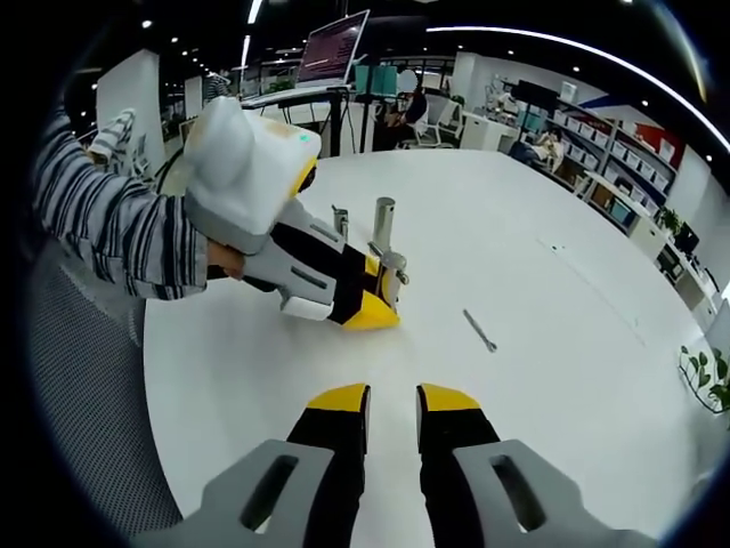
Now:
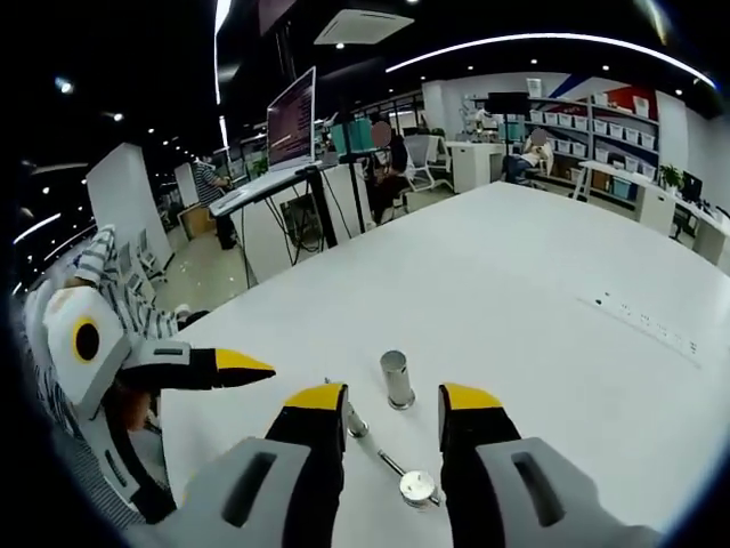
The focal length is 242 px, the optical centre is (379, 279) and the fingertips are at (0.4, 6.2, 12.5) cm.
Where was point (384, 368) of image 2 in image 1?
[378, 205]
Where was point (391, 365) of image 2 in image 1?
[384, 203]
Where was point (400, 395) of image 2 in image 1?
[381, 245]
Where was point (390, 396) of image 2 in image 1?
[372, 243]
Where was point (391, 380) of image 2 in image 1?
[381, 219]
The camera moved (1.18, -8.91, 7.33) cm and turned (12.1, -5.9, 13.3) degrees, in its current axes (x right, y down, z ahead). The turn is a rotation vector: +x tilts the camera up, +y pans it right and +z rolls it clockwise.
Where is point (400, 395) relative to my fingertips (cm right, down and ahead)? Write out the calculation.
Match in image 1: (381, 245)
Lens distortion: too large to triangulate
Depth by eye ≈ 18.7 cm
Right of the camera ≈ 1.8 cm
Down from the camera ≈ 9.8 cm
Offset = (right, down, depth) − fingertips = (1.8, 9.8, 18.7) − (0.4, 6.2, 12.5) = (1.4, 3.6, 6.2) cm
Would the fingertips close on that exact spot? no
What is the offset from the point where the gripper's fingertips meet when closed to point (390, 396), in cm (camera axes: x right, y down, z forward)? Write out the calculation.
Match in image 1: (372, 243)
Lens distortion: too large to triangulate
Depth by eye ≈ 19.4 cm
Right of the camera ≈ 0.9 cm
Down from the camera ≈ 10.3 cm
Offset = (right, down, depth) − fingertips = (0.9, 10.3, 19.4) − (0.4, 6.2, 12.5) = (0.5, 4.1, 6.9) cm
Would the fingertips close on that exact spot? no
